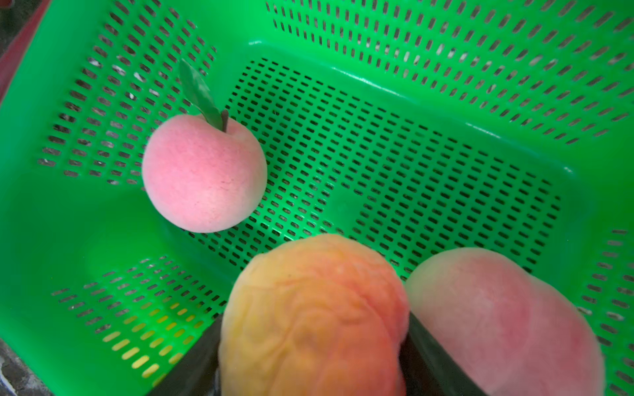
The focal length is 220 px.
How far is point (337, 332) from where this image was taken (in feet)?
0.21

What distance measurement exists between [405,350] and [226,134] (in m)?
0.14

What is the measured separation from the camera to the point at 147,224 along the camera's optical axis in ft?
0.63

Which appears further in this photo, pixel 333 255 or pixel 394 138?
pixel 394 138

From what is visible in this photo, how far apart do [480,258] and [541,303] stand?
0.087ft

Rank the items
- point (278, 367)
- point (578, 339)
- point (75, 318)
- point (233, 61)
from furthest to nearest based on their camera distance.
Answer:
point (233, 61) > point (75, 318) > point (578, 339) > point (278, 367)

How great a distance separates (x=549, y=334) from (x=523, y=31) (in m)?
0.13

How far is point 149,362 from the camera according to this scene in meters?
0.12

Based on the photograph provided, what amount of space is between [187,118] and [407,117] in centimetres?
15.8

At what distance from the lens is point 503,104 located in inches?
5.77

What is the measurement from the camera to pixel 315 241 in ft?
0.29

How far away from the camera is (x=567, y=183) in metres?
0.16

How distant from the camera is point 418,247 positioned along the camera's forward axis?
16.8 centimetres

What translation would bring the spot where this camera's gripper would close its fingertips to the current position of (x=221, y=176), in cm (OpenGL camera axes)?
(-5.5, 6.1, -3.3)

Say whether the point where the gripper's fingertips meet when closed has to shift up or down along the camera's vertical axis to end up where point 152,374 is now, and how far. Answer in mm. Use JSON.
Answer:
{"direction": "down", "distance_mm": 34}

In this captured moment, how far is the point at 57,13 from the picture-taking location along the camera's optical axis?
122 millimetres

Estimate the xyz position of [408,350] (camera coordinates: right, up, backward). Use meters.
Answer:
(0.032, -0.050, -0.077)

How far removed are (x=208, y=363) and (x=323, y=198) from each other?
12.9cm

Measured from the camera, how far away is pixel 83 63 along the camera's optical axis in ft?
0.43

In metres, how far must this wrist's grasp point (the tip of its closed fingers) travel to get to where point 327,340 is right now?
0.04

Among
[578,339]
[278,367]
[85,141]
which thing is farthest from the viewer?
[85,141]

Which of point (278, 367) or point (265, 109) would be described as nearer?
point (278, 367)

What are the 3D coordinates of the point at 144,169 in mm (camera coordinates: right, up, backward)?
(-102, 15, -132)

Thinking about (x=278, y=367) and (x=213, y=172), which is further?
(x=213, y=172)

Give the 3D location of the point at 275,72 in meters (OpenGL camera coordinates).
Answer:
(-0.036, 0.104, -0.201)

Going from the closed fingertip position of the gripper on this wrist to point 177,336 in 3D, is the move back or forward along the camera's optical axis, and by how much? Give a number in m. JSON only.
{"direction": "forward", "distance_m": 0.040}

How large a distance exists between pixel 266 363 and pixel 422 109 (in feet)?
0.60
